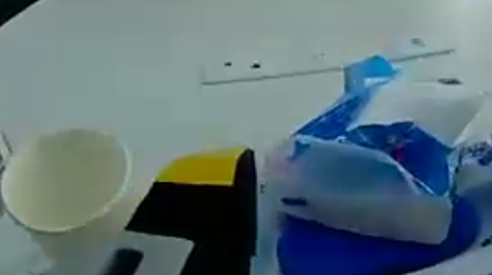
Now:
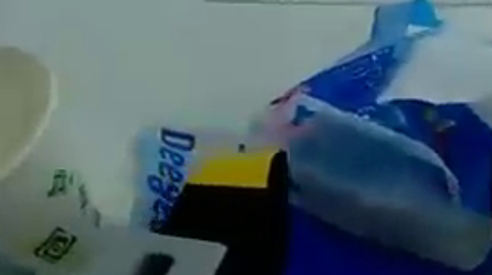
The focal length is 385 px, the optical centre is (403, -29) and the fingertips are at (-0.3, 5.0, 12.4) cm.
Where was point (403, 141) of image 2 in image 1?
[368, 152]
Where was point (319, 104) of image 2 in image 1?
[309, 138]
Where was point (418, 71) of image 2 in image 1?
[376, 107]
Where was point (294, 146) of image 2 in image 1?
[296, 173]
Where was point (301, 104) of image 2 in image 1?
[297, 141]
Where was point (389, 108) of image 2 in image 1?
[355, 132]
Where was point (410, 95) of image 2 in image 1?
[370, 122]
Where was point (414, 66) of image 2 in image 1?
[373, 104]
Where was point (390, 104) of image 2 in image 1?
[356, 130]
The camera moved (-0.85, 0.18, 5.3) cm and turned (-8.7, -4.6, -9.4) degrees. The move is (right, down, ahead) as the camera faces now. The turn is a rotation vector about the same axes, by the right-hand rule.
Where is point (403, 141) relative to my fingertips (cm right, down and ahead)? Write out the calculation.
Same point in image 1: (368, 152)
Lens distortion: too large to triangulate
Estimated depth ≈ 12.1 cm
Right of the camera ≈ 0.0 cm
Down from the camera ≈ 5.7 cm
From the fingertips = (right, down, depth) - fingertips = (0.0, 5.7, 12.1) - (-0.3, 5.0, 12.4) = (0.3, 0.7, -0.3) cm
Between the fingers? yes
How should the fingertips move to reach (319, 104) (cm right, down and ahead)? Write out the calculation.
Same point in image 1: (309, 138)
Lens distortion: too large to triangulate
Estimated depth ≈ 13.4 cm
Right of the camera ≈ -3.1 cm
Down from the camera ≈ 4.9 cm
From the fingertips = (right, down, depth) - fingertips = (-3.1, 4.9, 13.4) - (-0.3, 5.0, 12.4) = (-2.8, -0.1, 1.0) cm
Between the fingers? maybe
